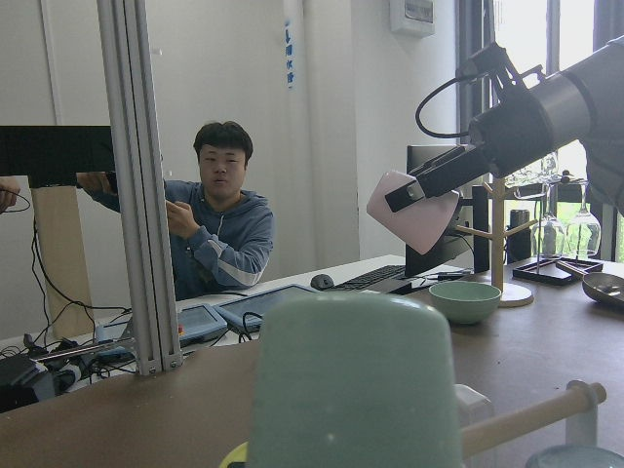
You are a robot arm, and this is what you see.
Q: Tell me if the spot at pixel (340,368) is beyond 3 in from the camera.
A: Yes
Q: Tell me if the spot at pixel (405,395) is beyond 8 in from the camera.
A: No
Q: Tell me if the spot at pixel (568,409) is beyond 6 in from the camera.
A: Yes
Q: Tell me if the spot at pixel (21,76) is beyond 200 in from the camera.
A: No
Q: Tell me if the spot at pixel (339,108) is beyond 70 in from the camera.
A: Yes
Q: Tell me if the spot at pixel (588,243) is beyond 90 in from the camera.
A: No
